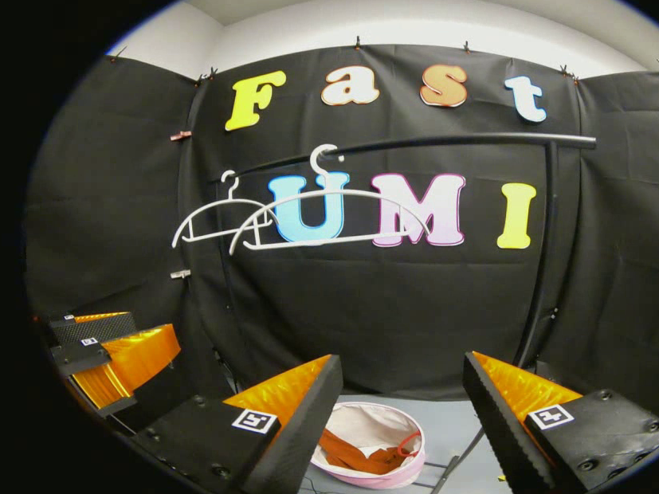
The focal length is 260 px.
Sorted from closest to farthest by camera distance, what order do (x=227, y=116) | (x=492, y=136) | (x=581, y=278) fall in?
(x=492, y=136), (x=581, y=278), (x=227, y=116)

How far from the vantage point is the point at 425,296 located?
94.0 cm

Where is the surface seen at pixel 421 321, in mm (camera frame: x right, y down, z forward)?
(369, 359, 973)

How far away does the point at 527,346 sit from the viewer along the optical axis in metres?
0.241

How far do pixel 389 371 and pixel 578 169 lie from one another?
142.1cm

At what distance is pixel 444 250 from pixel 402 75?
0.873 meters

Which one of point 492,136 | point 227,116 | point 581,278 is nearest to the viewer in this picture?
point 492,136

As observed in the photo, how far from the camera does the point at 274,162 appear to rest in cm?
52.9

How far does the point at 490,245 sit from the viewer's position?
2.768 feet

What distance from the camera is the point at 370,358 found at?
1.085 meters

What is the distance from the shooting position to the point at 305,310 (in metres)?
1.091

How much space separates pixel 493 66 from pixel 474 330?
4.669 ft

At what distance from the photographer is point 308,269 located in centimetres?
104.4

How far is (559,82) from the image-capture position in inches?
23.48

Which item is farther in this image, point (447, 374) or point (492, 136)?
point (447, 374)

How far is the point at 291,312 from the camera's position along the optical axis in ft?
3.644

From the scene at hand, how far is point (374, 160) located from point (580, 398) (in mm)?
960

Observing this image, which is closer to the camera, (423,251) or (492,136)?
(492,136)

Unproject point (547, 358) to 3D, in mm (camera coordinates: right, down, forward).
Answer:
(1044, 676, 815)

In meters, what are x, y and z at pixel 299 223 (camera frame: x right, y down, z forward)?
(-0.122, -0.103, 0.997)

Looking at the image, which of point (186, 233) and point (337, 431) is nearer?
point (337, 431)

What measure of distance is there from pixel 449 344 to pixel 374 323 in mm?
363

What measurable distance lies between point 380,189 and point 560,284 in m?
0.949
